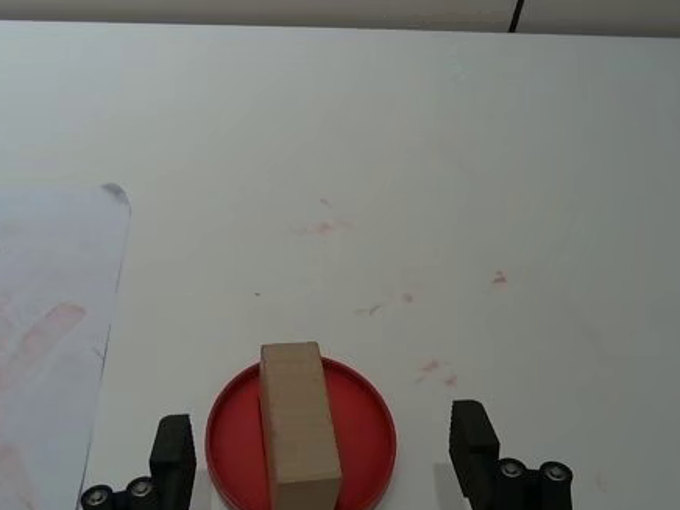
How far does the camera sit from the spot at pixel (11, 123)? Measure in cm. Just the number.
31.1
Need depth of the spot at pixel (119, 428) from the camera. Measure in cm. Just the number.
20.6
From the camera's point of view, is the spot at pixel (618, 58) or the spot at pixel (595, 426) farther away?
spot at pixel (618, 58)
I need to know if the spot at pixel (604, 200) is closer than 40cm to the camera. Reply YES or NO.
YES
